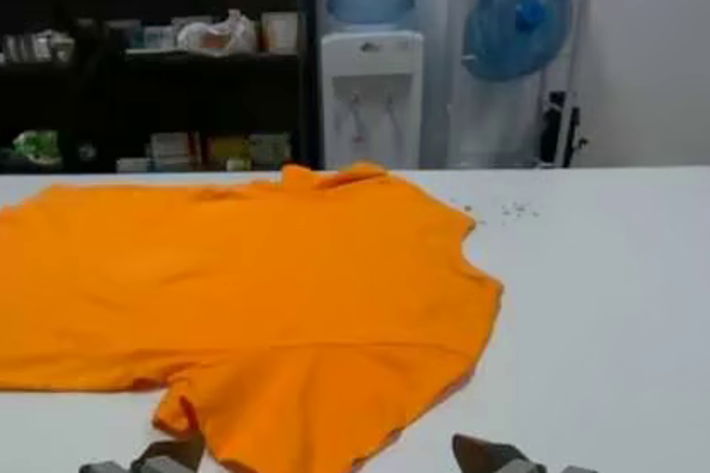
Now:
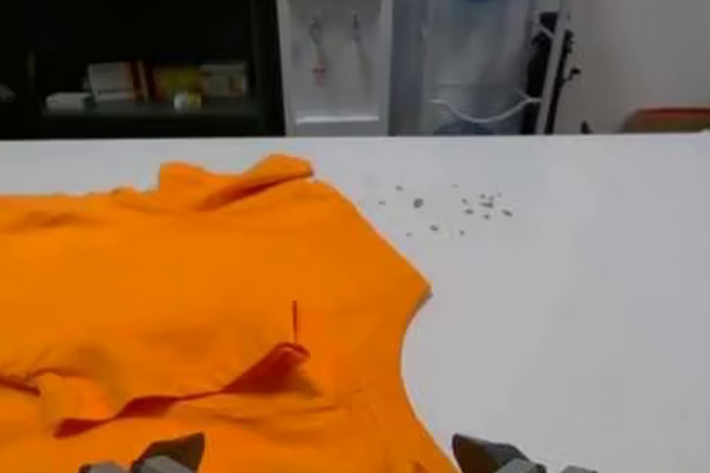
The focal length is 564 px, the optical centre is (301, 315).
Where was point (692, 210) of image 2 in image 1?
[672, 212]
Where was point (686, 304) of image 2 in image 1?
[666, 262]
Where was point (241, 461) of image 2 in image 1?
[372, 336]
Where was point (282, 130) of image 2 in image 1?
hidden
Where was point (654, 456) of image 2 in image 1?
[642, 334]
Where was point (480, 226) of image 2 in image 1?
[514, 224]
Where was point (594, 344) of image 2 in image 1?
[601, 282]
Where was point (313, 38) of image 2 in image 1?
[353, 111]
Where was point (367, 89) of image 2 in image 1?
[399, 156]
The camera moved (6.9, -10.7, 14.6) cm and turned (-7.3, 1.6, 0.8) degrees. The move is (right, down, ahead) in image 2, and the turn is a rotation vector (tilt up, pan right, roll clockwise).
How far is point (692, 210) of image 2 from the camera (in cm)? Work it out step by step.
Same point in image 1: (672, 212)
Lens distortion: small
Without the rotation = (672, 212) rotated by (7.3, -1.6, -0.8) degrees = (659, 133)
Shift in y = 133 − 210 = -77 px
Pixels from centre = 133 − 315 = -182 px
Depth = (focal length × move down − pixels from centre × move ahead) / shift = (564 × (-10.7) − (-182) × 14.6) / (-77) = (-6034.8 − (-2657.2)) / (-77) = -3377.6 / (-77) = 43.9 cm
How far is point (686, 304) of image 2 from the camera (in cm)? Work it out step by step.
Same point in image 1: (666, 262)
Lens distortion: small
Without the rotation = (666, 262) rotated by (7.3, -1.6, -0.8) degrees = (650, 185)
Shift in y = 185 − 304 = -119 px
Pixels from centre = 185 − 315 = -130 px
Depth = (focal length × move down − pixels from centre × move ahead) / shift = (564 × (-10.7) − (-130) × 14.6) / (-119) = (-6034.8 − (-1898)) / (-119) = -4136.8 / (-119) = 34.8 cm
